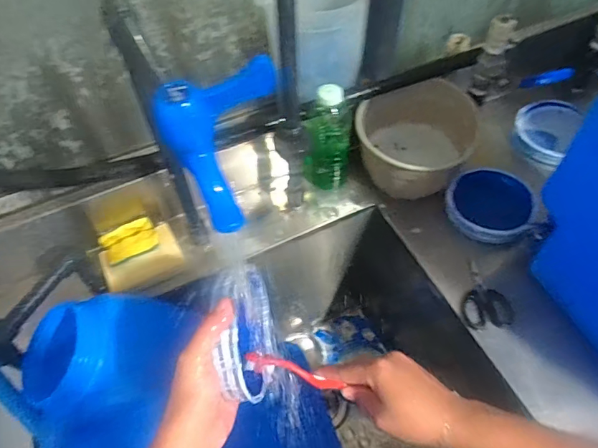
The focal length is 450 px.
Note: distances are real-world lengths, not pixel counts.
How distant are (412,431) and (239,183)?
45.0cm

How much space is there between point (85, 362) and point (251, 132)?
0.333 m

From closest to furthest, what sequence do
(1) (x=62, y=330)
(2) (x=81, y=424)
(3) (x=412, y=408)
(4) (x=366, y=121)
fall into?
1. (3) (x=412, y=408)
2. (2) (x=81, y=424)
3. (1) (x=62, y=330)
4. (4) (x=366, y=121)

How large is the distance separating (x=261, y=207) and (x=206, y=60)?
9.31 inches

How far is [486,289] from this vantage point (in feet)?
1.963

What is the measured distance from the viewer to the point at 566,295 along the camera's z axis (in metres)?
0.539

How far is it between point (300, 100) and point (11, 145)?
0.424m

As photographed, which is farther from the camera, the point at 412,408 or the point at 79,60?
the point at 79,60

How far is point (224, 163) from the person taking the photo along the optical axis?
71.5 centimetres

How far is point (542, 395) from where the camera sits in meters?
0.520

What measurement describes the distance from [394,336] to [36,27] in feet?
2.686

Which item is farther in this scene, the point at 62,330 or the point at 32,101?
the point at 32,101

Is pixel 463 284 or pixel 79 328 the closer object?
pixel 79 328

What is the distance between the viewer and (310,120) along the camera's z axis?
645 mm

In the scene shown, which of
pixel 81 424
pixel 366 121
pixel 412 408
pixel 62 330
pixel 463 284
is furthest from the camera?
pixel 366 121

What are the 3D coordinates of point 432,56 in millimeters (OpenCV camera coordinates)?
(234, -296, 796)

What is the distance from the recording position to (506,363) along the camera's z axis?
54.4 centimetres

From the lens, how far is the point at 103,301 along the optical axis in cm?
52.6

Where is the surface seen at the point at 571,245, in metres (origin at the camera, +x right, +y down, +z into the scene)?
(0.312, 0.025, 0.517)

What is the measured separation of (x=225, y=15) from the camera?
643mm

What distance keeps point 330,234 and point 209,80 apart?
0.428 metres

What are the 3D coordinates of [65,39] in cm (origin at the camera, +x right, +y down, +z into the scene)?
(-29.9, -23.7, 58.0)

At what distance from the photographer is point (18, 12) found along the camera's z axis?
542mm
